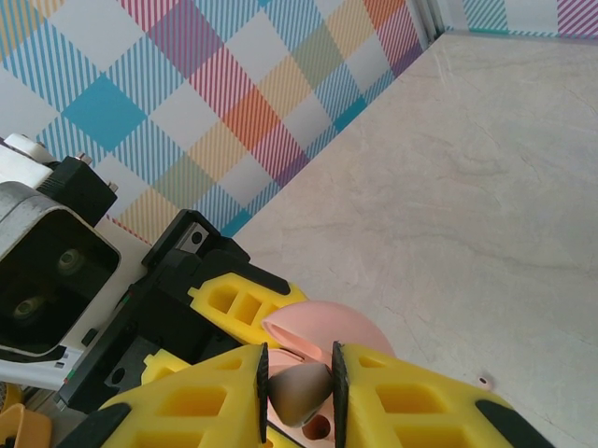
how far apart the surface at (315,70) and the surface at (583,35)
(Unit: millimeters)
Approx. 424 millimeters

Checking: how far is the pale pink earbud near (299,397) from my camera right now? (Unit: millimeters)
Approx. 84 millimeters

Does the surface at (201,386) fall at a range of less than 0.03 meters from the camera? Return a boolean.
False

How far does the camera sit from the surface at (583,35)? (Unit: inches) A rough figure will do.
Approx. 22 inches

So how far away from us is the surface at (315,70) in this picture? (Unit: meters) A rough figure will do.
Approx. 0.70 meters

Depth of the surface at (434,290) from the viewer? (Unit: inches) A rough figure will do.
Approx. 17 inches

